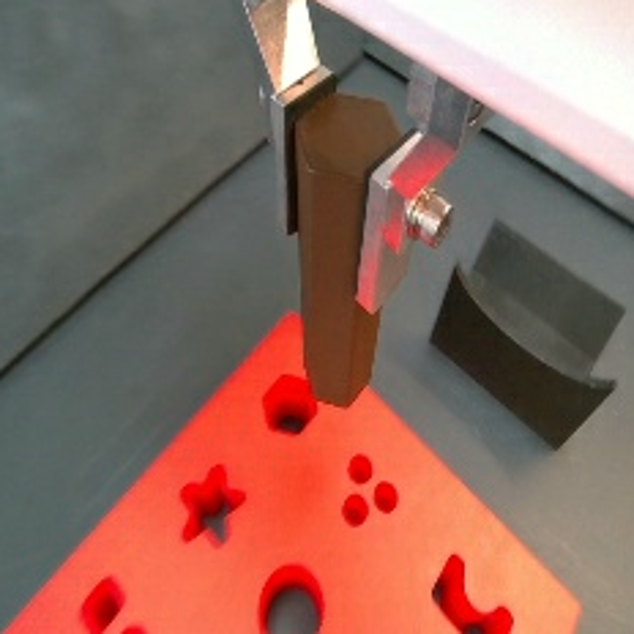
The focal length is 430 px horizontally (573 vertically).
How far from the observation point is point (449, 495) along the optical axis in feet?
0.871

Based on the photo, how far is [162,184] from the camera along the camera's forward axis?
418 mm

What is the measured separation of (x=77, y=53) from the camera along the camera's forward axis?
36.5 cm

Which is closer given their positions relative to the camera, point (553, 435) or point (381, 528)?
point (381, 528)

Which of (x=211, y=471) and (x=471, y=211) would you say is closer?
(x=211, y=471)

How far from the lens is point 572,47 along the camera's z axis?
6.4 cm

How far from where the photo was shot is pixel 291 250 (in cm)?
41.9

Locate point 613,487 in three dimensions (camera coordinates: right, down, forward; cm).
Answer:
(22.5, 9.7, 32.2)

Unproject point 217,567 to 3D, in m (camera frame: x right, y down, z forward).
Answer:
(-0.057, 0.108, 0.242)

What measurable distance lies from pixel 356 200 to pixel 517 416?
282mm

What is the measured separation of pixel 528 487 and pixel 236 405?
0.729ft

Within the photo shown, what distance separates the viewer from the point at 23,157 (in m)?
0.344

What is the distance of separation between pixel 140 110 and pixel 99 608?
1.042 ft

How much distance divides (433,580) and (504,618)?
44 mm

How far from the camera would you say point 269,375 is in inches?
11.78

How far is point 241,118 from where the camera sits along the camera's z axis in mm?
470

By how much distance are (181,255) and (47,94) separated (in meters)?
0.145

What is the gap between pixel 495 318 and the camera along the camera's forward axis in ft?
1.042

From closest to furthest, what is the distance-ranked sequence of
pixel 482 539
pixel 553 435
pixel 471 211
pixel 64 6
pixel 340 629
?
pixel 340 629, pixel 482 539, pixel 553 435, pixel 64 6, pixel 471 211

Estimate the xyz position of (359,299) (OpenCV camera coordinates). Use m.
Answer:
(0.014, -0.004, 0.144)

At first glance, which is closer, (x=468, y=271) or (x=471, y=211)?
(x=468, y=271)

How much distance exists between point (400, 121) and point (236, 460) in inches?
14.90

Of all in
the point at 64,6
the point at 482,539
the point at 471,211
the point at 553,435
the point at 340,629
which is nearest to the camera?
the point at 340,629
